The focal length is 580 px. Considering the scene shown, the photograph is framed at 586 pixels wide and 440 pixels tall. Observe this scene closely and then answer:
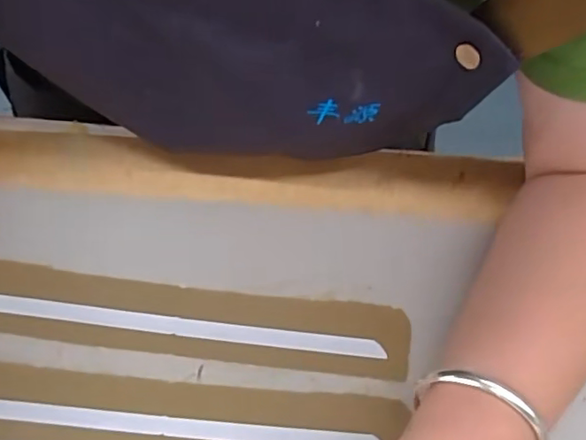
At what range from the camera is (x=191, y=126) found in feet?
0.993

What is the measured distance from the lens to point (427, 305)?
33.1cm

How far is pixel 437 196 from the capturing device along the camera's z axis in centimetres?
35.3

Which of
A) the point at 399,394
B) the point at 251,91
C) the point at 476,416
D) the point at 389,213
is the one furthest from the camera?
the point at 389,213

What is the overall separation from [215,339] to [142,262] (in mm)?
63

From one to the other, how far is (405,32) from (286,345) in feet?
0.587

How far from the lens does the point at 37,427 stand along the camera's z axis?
322 millimetres

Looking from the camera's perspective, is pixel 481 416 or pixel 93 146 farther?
pixel 93 146

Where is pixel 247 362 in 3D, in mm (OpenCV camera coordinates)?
(-25, 80, 326)

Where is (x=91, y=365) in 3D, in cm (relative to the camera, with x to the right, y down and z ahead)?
(-11.1, 8.0, 32.6)

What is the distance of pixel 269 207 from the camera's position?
0.356 m

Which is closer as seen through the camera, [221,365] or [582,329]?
[582,329]

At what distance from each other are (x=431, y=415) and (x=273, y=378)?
0.366 ft

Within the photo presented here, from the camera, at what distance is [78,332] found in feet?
1.102

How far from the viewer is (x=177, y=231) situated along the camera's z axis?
350mm

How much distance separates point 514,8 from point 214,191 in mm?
198

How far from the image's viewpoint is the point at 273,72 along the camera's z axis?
268 mm

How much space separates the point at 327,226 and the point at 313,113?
3.21 inches

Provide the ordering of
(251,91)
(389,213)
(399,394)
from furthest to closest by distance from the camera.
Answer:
1. (389,213)
2. (399,394)
3. (251,91)

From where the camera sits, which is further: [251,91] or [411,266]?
[411,266]

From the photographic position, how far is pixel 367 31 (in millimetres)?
246

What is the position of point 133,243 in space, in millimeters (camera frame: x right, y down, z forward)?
(-94, 14, 349)

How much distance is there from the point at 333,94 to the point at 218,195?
10.9 cm
